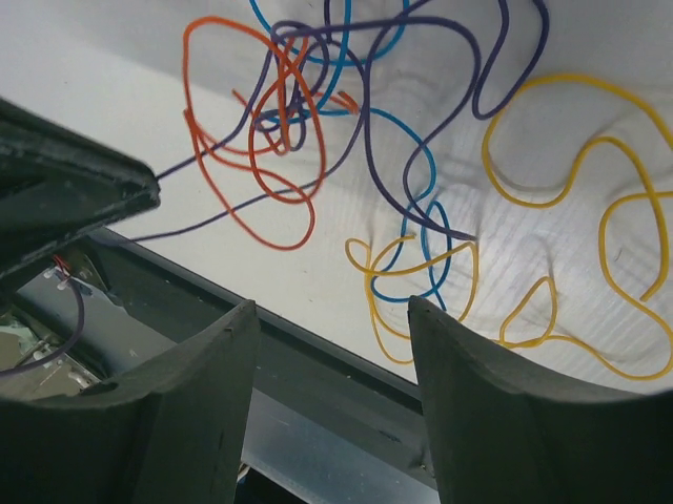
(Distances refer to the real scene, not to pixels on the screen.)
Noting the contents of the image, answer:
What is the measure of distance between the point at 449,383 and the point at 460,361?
1.1cm

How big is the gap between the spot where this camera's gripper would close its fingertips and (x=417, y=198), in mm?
66

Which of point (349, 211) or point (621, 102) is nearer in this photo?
point (621, 102)

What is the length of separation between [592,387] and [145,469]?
0.07 meters

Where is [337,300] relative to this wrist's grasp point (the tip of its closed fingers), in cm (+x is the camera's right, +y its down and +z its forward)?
(0.1, 1.0, 11.8)

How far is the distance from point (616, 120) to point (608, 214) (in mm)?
35

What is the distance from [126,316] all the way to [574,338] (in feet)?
1.62

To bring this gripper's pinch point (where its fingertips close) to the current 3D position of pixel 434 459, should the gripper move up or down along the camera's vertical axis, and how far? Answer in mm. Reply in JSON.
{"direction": "down", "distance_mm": 39}

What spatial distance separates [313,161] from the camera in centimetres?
19.6

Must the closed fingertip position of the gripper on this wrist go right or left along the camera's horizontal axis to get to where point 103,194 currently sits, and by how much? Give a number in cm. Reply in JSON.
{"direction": "left", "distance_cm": 7.4}

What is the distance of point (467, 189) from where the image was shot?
6.56 inches

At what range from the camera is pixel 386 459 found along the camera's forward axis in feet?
1.32

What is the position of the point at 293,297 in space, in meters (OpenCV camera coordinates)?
(-0.031, 0.028, 0.291)

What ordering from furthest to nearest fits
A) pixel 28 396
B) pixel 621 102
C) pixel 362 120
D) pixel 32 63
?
pixel 28 396 → pixel 32 63 → pixel 362 120 → pixel 621 102

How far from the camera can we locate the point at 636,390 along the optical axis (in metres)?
0.19

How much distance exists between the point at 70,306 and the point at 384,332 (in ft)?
1.86

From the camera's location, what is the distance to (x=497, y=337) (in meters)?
0.21

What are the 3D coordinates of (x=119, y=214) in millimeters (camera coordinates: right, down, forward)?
(-76, -15, 142)

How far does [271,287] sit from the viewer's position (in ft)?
0.97

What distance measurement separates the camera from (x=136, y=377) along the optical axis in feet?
0.26

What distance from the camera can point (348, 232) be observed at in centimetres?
21.9

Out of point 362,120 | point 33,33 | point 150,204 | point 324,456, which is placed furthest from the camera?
point 324,456

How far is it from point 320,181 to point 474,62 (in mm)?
92

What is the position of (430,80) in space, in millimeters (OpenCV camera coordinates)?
(33, -63, 145)

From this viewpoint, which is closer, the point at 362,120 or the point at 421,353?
the point at 421,353

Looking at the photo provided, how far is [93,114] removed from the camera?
260 millimetres

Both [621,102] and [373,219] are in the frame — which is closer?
[621,102]
